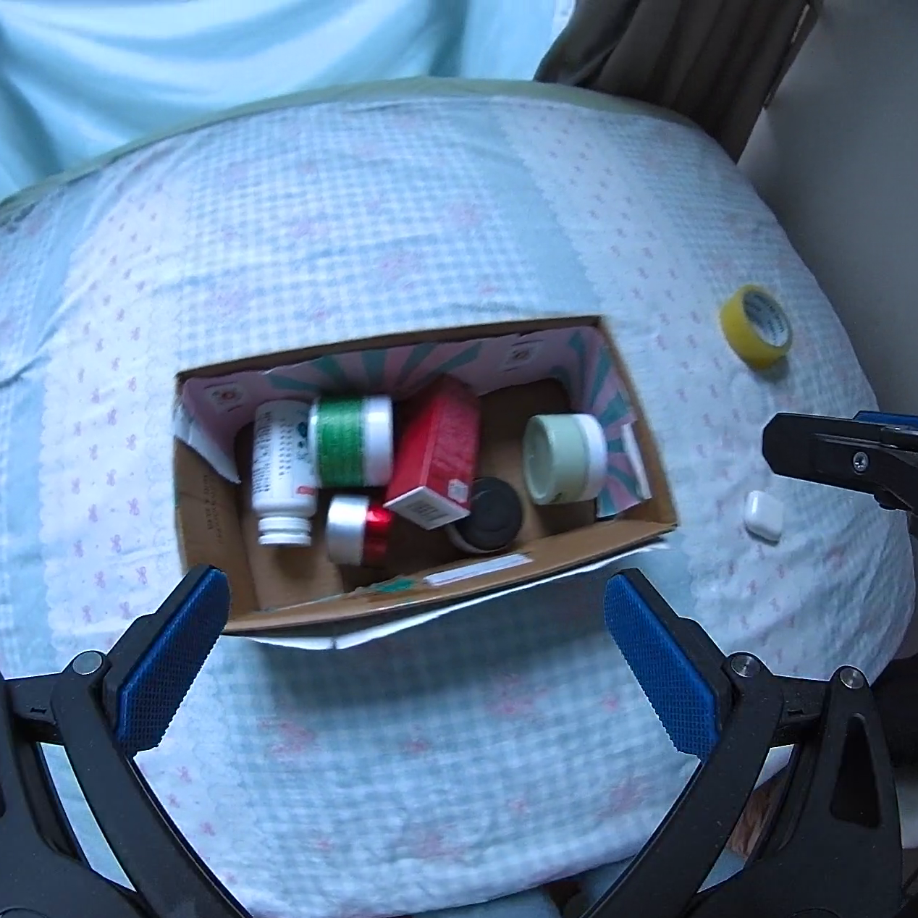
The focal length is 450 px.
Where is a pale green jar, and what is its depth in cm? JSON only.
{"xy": [563, 457], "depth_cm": 28.4}
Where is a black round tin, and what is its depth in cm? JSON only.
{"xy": [494, 514], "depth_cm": 29.3}
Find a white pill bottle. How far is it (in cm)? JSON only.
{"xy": [279, 471], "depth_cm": 28.6}
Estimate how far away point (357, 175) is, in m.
0.431
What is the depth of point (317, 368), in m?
0.282
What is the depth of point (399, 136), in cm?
45.6
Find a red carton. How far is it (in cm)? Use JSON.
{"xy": [436, 452], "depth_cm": 27.9}
